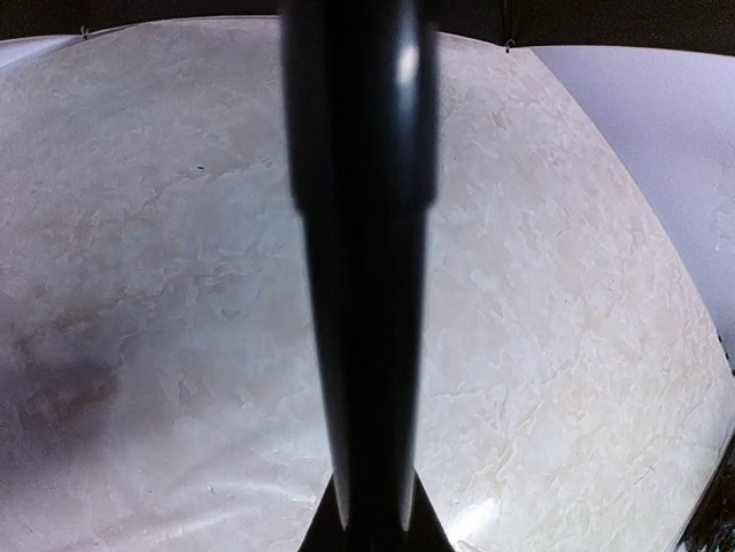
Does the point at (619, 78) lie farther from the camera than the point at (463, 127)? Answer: yes
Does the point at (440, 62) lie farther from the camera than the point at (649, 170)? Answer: no
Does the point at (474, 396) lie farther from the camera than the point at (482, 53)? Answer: no
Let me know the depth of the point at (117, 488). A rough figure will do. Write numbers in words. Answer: one hundred seventy-eight millimetres
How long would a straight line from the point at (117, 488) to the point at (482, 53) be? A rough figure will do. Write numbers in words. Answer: five hundred forty-seven millimetres
